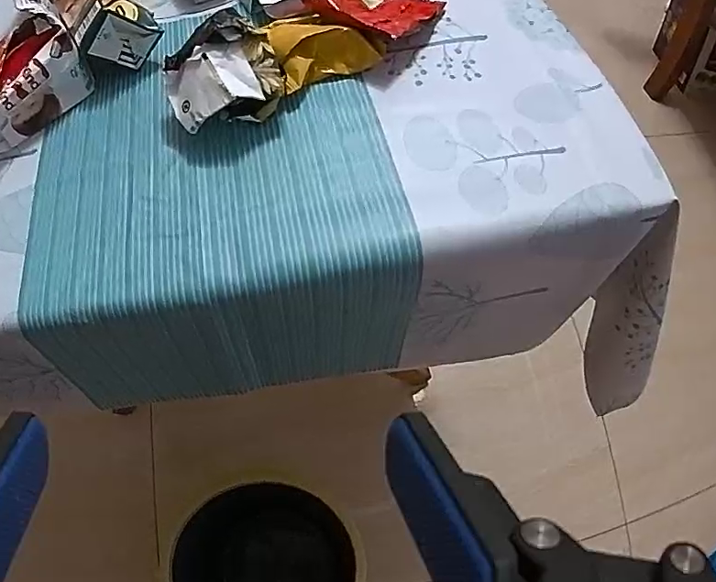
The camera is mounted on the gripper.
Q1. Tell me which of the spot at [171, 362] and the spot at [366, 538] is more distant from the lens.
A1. The spot at [366, 538].

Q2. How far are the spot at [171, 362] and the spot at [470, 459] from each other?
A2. 26 inches.

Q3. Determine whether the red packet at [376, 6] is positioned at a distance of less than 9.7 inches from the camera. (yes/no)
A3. No.

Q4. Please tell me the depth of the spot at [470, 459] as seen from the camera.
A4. 34 inches.

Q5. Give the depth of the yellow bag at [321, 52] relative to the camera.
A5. 14 inches.

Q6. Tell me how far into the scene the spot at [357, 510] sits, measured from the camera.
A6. 33 inches.

